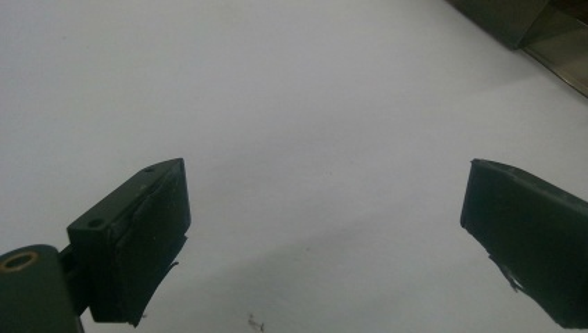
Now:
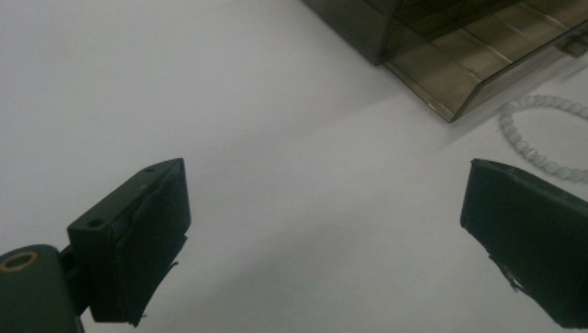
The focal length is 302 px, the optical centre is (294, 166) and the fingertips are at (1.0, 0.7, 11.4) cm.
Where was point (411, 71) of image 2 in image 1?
[552, 56]
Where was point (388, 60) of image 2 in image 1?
[527, 45]
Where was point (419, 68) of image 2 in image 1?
[563, 53]
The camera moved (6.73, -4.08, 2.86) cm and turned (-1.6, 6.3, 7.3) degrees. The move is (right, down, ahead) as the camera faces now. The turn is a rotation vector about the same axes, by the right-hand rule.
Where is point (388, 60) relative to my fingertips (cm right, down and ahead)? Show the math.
Same point in image 1: (527, 45)
Lens distortion: small
Corrected for the turn = (527, 45) rotated by (1.6, -6.3, -7.3) degrees = (464, 19)
Parallax in x = 464 − 388 = 76 px
Pixels from centre = 464 − 294 = 170 px
Depth = (focal length × move right − pixels from centre × move ahead) ÷ parallax = (302 × 6.73 − 170 × 2.86) ÷ 76 = (2032.46 − 486.2) ÷ 76 = 1546.26 ÷ 76 = 20.3 cm
Right of the camera = (x − centre x) × depth ÷ focal length = (388 − 294) × 20.3 ÷ 302 = 6.3 cm
Down from the camera = (y − centre y) × depth ÷ focal length = (60 − 166) × 20.3 ÷ 302 = -7.1 cm
Offset = (right, down, depth) − fingertips = (6.3, -7.1, 20.3) − (1.0, 0.7, 11.4) = (5.3, -7.8, 8.9) cm
Would the fingertips close on that exact spot? no
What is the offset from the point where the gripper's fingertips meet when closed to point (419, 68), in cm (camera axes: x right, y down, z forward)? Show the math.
Same point in image 1: (563, 53)
Lens distortion: small
Corrected for the turn = (563, 53) rotated by (1.6, -6.3, -7.3) degrees = (496, 24)
Parallax in x = 496 − 419 = 77 px
Pixels from centre = 496 − 294 = 202 px
Depth = (focal length × move right − pixels from centre × move ahead) ÷ parallax = (302 × 6.73 − 202 × 2.86) ÷ 77 = (2032.46 − 577.72) ÷ 77 = 1454.74 ÷ 77 = 18.9 cm
Right of the camera = (x − centre x) × depth ÷ focal length = (419 − 294) × 18.9 ÷ 302 = 7.8 cm
Down from the camera = (y − centre y) × depth ÷ focal length = (68 − 166) × 18.9 ÷ 302 = -6.1 cm
Offset = (right, down, depth) − fingertips = (7.8, -6.1, 18.9) − (1.0, 0.7, 11.4) = (6.8, -6.8, 7.5) cm
Would the fingertips close on that exact spot? no
